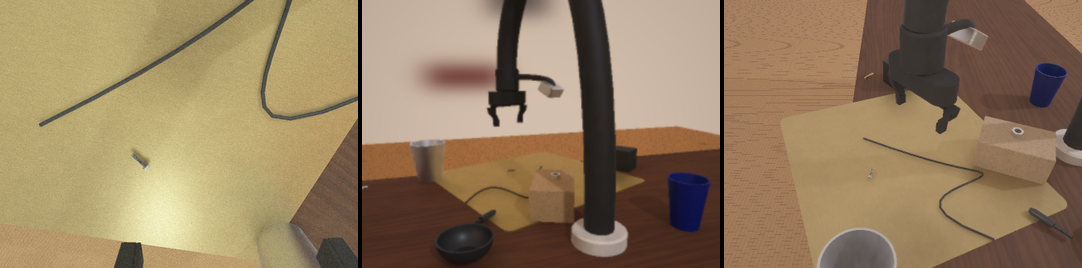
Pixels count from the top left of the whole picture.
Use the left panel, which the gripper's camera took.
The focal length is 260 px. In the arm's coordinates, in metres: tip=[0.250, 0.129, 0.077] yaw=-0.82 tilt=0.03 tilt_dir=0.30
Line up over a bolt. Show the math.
Bolt: at (140, 162)
Where the gripper would land: (199, 112)
Error right in the picture ≈ -0.060 m
Error up in the picture ≈ -0.052 m
Picture right, in the arm's axes = (cos(yaw), sin(yaw)) = (cos(-0.82), sin(-0.82)) = (0.682, -0.731)
Picture up, in the arm's axes = (-sin(yaw), cos(yaw)) = (0.731, 0.682)
Move = error right * picture right + error up * picture up = -0.060 * (0.682, -0.731) + (-0.052) * (0.731, 0.682) = (-0.079, 0.008) m
New position = tip + move = (0.250, 0.129) + (-0.079, 0.008) = (0.171, 0.137) m
Distance to move = sqrt((-0.079)^2 + 0.008^2) = 0.079 m
Lined up before moving (within 0.02 m)? 0.079 >= 0.02, so no
